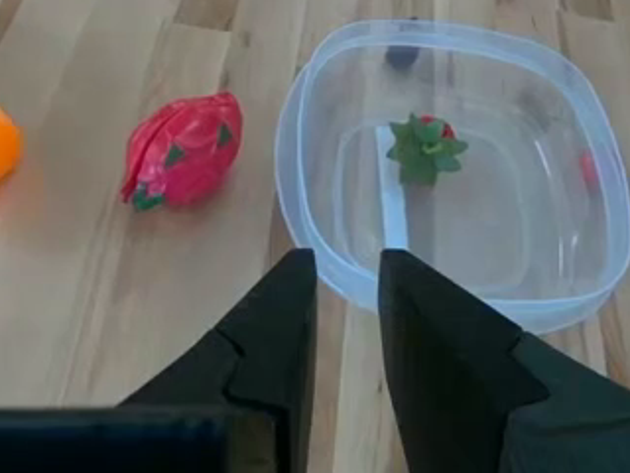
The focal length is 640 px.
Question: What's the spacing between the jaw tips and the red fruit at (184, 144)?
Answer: The gap is 8.1 in.

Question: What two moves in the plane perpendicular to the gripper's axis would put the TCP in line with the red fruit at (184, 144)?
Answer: The gripper should go 2.6 in to the left and 1.4 in down.

